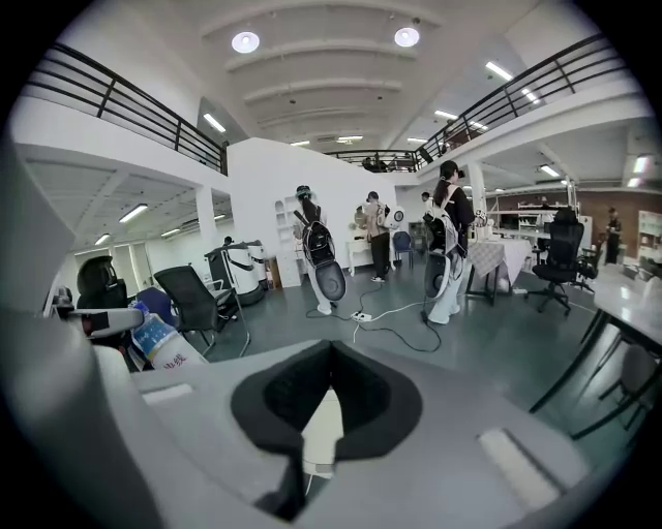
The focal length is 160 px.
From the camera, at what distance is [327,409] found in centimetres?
48.2

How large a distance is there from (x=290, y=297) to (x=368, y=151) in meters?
5.388

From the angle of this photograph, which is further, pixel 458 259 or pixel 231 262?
pixel 231 262

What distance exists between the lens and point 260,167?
3.154 m

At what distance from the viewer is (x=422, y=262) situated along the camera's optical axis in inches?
142.61

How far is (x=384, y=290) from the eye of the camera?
7.961ft

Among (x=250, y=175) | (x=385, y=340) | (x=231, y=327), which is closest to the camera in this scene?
(x=385, y=340)

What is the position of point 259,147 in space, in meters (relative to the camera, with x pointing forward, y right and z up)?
(3.053, -1.758, 2.818)

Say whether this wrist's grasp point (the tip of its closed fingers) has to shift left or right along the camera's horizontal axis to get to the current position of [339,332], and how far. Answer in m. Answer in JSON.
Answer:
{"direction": "right", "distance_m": 0.087}

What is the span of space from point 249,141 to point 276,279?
3.468 meters

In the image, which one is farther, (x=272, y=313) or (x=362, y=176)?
(x=362, y=176)

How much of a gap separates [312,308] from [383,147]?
352.30 inches

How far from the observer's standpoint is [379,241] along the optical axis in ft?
9.431

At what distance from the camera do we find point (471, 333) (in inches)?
43.65

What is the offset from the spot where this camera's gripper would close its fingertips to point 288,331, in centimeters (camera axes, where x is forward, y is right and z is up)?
(159.2, -50.4, -72.5)

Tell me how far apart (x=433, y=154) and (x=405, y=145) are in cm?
335.1

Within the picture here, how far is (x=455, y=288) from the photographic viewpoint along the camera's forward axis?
50.86 inches

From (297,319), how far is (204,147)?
473.4 cm

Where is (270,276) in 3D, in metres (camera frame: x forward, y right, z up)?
(3.123, -1.281, -0.256)

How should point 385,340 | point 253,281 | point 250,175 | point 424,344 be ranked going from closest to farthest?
point 424,344, point 385,340, point 253,281, point 250,175

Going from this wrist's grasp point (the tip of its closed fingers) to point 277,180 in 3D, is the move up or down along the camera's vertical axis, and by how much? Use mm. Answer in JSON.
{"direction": "up", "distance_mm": 1974}

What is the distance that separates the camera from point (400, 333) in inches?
54.55

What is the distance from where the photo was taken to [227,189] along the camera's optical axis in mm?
3186

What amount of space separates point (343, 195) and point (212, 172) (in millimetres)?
2990

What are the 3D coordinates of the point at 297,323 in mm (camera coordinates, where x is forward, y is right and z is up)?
(1830, -427, -736)

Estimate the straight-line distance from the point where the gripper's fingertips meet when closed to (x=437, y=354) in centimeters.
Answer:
142.2

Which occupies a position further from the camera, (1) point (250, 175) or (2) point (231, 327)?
(1) point (250, 175)
